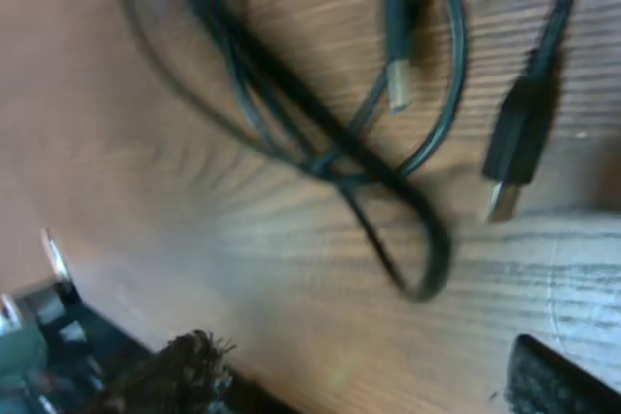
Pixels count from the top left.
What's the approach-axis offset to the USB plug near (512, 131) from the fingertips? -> Approximately 30 millimeters.
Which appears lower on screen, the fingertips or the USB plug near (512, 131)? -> The fingertips.
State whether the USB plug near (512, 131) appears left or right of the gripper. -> right
